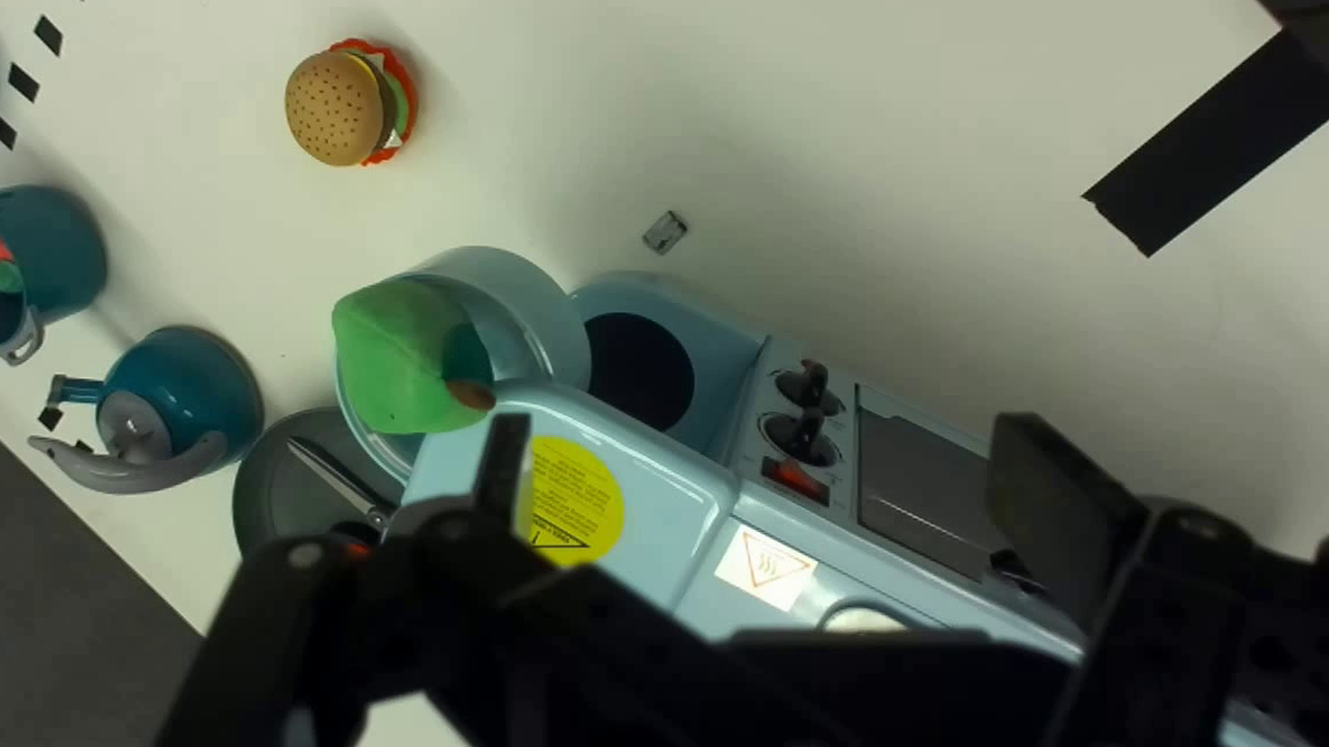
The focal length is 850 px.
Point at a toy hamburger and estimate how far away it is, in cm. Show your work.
Position in the image: (349, 89)
Endpoints: (292, 135), (409, 79)
Size in pixels = √((409 - 292)² + (135 - 79)²) = 130 px
Actual size ≈ 8.0 cm
Distance from the camera = focal length · actual size / size in pixels = 850 · 8.0 / 130 = 52.3 cm
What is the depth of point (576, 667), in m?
0.085
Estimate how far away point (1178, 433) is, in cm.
49.0
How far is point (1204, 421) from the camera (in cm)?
48.4
